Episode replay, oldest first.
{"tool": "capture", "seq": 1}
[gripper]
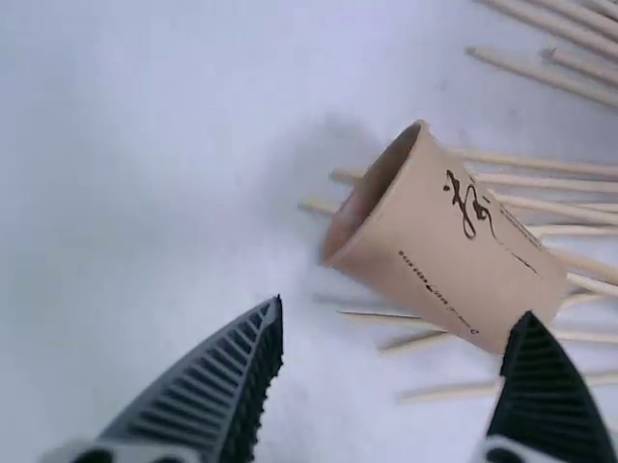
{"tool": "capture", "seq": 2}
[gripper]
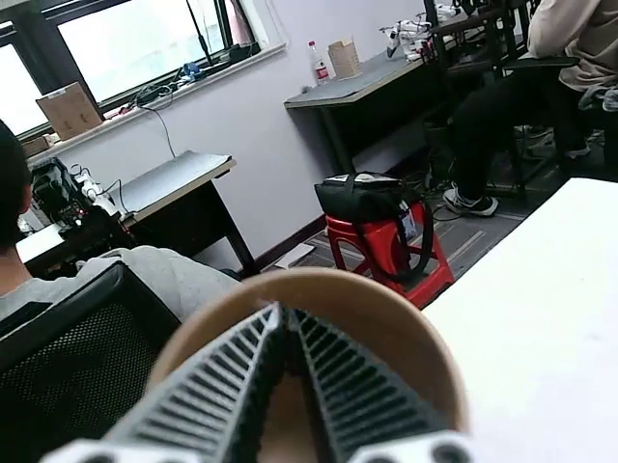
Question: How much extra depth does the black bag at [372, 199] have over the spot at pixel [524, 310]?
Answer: Around 0.92 m.

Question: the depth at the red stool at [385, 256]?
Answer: Around 1.42 m.

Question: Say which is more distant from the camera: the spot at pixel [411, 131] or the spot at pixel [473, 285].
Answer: The spot at pixel [411, 131].

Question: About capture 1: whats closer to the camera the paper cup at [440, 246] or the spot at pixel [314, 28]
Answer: The paper cup at [440, 246].

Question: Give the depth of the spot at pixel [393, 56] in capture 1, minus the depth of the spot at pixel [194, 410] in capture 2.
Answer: 0.12 m.

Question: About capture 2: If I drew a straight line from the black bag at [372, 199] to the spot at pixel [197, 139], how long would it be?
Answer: Around 1.08 m.

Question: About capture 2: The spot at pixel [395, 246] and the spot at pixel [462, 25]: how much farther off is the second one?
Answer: Around 0.24 m.

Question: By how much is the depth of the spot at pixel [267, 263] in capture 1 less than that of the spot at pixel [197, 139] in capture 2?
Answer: 1.87 m.

